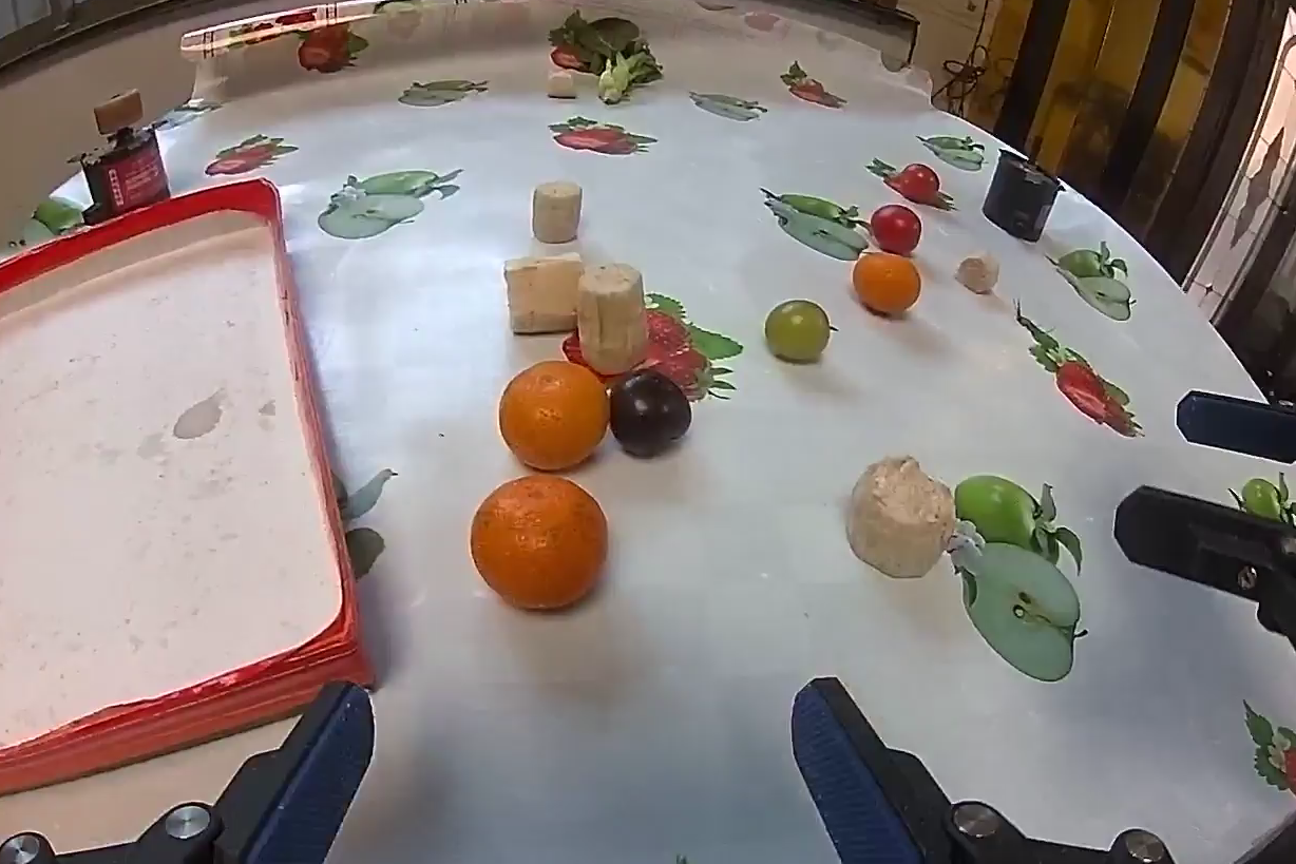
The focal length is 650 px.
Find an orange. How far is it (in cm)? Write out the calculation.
Pixel: (539, 533)
Opposite edges: (470, 542), (607, 542)
Size in pixels = 607 − 470 = 137 px
True size ≈ 3.6 cm
Depth = focal length × true size / size in pixels = 650 × 3.6 / 137 = 17.1 cm
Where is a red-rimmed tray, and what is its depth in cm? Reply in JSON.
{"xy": [30, 485], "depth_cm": 18.8}
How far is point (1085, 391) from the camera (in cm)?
28.4
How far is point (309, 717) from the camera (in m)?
0.098
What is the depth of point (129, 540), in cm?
18.0
